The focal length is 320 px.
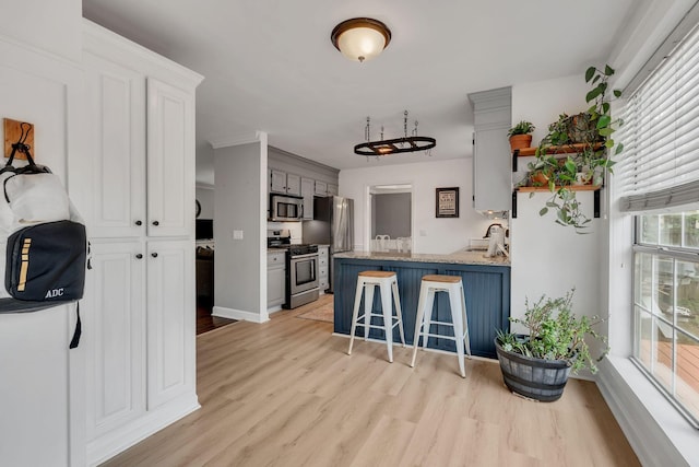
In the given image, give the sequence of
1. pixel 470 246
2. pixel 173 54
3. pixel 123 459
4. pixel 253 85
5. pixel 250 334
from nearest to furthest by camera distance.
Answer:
1. pixel 123 459
2. pixel 173 54
3. pixel 253 85
4. pixel 250 334
5. pixel 470 246

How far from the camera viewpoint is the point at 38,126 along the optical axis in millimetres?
1248

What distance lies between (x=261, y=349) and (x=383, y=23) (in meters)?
2.87

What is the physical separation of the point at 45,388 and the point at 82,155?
0.95m

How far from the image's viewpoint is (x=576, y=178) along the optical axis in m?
2.33

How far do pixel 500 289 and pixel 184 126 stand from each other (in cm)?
273

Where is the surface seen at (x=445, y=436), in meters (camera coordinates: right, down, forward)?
(0.54, 1.15, 1.84)

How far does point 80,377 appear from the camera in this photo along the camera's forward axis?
1372mm

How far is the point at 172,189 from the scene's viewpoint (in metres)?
1.97

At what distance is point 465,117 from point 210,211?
23.3 ft

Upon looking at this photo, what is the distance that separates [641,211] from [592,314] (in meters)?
0.98

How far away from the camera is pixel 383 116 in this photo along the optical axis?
3537 mm

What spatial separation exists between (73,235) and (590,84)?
334 cm

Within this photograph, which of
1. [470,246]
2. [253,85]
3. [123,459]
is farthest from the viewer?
[470,246]

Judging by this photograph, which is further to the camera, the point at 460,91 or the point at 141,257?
the point at 460,91

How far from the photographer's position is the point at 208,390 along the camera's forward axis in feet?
7.65

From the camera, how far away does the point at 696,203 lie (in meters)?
1.34

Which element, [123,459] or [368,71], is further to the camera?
[368,71]

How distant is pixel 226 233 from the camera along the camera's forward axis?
14.3ft

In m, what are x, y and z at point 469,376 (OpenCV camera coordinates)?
(0.95, 1.14, 2.58)

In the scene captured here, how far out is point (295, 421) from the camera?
1972 millimetres

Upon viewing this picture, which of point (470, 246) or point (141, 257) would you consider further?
point (470, 246)

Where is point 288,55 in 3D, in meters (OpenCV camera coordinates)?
(-0.43, -1.25, 2.28)
